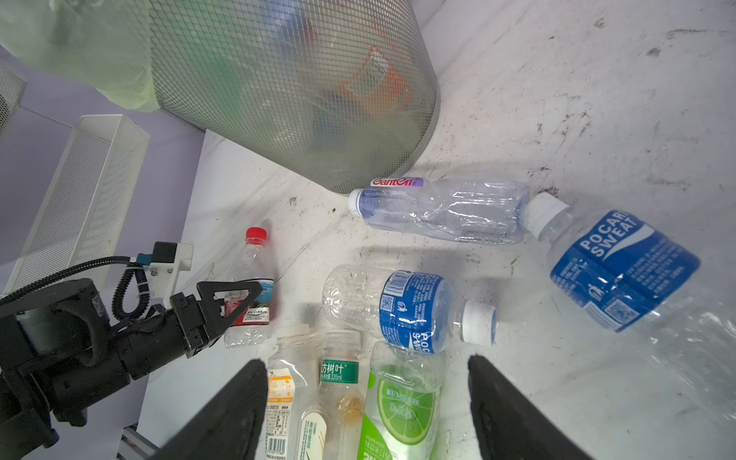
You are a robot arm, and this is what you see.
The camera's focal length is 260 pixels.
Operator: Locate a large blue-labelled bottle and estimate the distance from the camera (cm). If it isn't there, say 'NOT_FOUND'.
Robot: [617, 270], 15.2 cm
